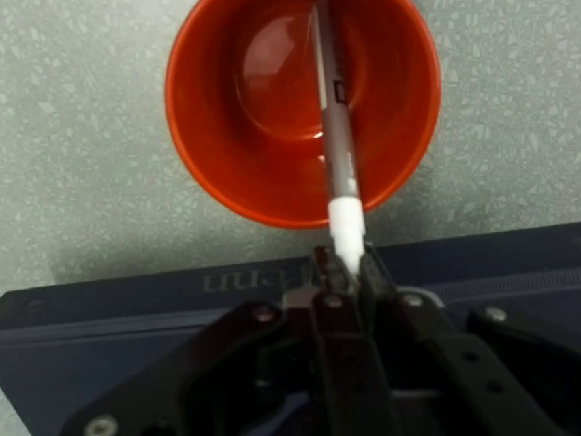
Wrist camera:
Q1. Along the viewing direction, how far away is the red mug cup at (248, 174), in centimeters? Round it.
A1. About 21 centimeters

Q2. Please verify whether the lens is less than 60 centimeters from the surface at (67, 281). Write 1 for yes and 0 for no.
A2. 1

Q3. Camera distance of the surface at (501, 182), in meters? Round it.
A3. About 0.26 meters

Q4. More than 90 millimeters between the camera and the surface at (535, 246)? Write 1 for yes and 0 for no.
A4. 1

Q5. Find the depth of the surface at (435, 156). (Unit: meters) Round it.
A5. About 0.26 meters

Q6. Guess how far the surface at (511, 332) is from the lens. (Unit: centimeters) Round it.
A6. About 12 centimeters

